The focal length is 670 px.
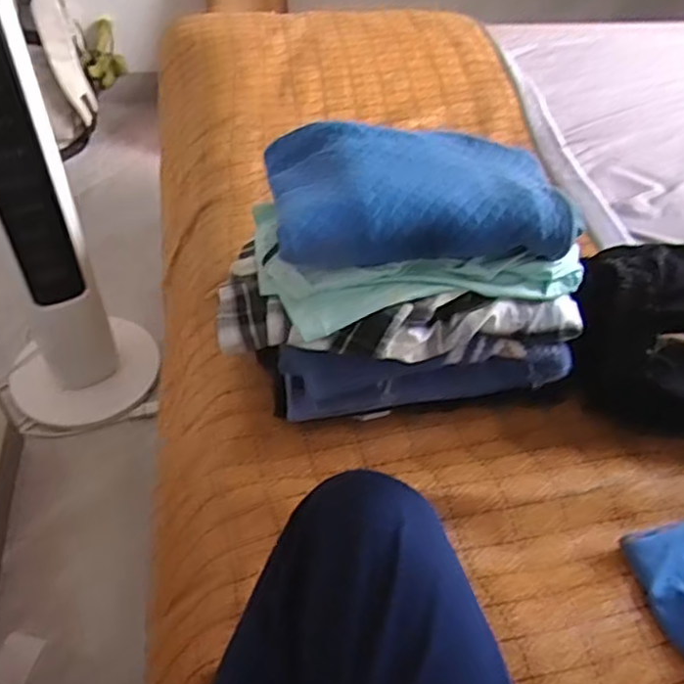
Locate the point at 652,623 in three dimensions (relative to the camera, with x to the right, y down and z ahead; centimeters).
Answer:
(26.8, 24.4, 57.9)

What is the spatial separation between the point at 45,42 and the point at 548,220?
1679 millimetres

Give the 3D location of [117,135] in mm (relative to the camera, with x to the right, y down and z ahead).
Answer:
(-711, -655, 2116)

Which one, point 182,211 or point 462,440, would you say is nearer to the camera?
point 462,440

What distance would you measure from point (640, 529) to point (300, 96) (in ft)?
2.819

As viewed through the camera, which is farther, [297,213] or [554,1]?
[554,1]

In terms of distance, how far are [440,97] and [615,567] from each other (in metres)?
0.836

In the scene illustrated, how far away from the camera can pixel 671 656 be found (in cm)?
57.2

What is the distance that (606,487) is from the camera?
668 mm

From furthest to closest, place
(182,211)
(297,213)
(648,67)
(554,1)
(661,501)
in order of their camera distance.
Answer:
(554,1) > (648,67) > (182,211) > (661,501) > (297,213)

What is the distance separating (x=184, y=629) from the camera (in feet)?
2.135

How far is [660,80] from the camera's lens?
1.339m

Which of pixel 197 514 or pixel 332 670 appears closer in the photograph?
pixel 332 670

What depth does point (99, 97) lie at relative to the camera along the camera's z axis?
6.700ft

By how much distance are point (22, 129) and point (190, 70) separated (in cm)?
38.9

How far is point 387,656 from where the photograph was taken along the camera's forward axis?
437 millimetres

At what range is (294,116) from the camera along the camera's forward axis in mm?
1118

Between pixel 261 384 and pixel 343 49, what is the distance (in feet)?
2.548

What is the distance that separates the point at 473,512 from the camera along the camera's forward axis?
2.102ft

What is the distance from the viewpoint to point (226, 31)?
127.9cm

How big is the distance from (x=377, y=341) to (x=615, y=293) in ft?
0.890

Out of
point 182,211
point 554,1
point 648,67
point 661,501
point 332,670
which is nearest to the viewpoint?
point 332,670

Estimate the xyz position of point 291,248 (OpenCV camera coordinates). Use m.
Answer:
(-0.046, -0.085, 0.602)
